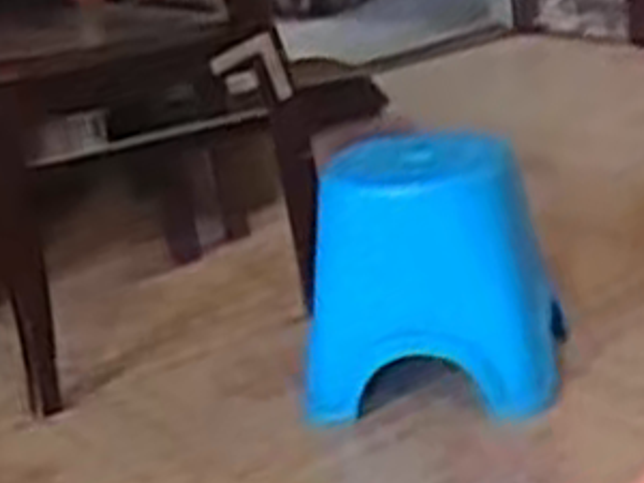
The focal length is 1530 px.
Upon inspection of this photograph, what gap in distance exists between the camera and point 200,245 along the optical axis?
9.250ft

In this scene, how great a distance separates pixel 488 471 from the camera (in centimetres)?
168.7

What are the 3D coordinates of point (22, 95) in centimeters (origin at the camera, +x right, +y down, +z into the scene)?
(-39.7, -19.4, 207.7)

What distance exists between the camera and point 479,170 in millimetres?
1994

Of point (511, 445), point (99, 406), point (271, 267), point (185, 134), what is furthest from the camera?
point (271, 267)

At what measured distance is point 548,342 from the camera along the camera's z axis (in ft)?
6.306

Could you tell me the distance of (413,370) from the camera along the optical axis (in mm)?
1866

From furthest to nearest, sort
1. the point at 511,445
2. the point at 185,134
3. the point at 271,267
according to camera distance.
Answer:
the point at 271,267
the point at 185,134
the point at 511,445

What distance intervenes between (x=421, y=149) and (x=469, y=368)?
30.5cm

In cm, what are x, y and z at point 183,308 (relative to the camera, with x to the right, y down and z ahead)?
(-21.9, 10.6, 245.2)

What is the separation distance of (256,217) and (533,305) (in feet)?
3.402

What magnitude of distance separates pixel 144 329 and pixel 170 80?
40.6 cm

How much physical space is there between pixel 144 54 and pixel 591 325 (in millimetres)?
717

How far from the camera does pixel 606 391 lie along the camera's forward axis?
188.8 cm

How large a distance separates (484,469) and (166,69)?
743 millimetres

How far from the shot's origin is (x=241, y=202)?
293.2 cm

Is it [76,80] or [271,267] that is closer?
[76,80]

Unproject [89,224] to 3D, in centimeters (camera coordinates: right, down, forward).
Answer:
(-39.8, -2.9, 266.0)

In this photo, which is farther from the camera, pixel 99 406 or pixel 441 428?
pixel 99 406

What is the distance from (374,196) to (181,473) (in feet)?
1.321

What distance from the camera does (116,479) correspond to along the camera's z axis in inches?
69.55

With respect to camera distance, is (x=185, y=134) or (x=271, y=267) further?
(x=271, y=267)

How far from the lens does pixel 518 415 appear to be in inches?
71.26
